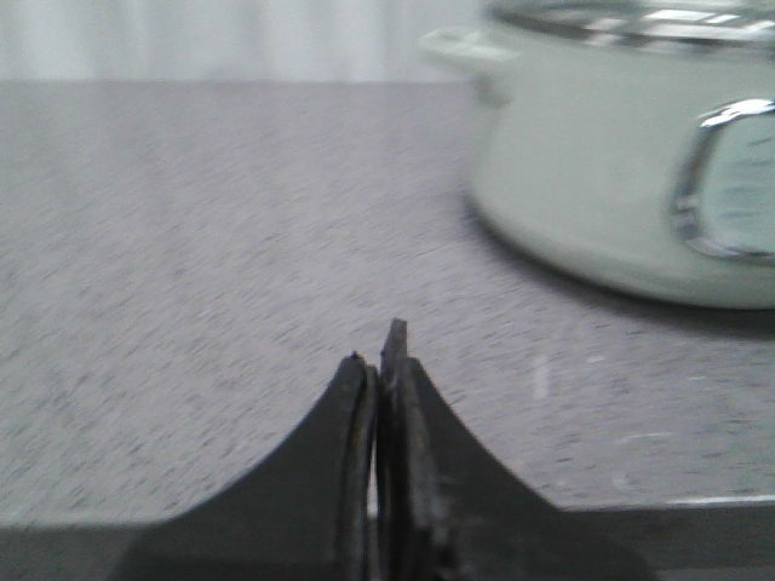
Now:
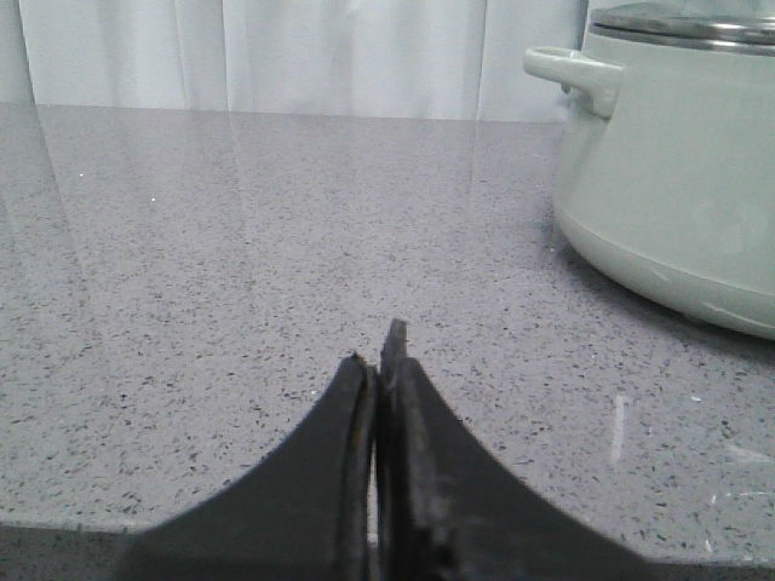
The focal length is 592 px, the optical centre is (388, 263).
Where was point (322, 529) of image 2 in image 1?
on the gripper
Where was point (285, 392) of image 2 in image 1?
[219, 382]
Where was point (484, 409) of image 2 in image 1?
hidden
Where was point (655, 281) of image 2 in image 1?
[558, 252]
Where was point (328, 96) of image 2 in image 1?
[246, 62]
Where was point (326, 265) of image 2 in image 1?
[254, 248]
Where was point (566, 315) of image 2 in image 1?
[482, 286]
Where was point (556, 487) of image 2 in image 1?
hidden
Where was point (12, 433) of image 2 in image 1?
out of view
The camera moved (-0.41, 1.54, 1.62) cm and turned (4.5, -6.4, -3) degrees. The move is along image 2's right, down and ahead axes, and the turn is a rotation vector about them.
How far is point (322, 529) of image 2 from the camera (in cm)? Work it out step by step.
In image 1: it moves with the camera, so can't triangulate
Estimated depth ≈ 6.0 cm
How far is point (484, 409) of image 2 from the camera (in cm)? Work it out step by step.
In image 1: hidden, so can't triangulate
Estimated depth ≈ 24.0 cm
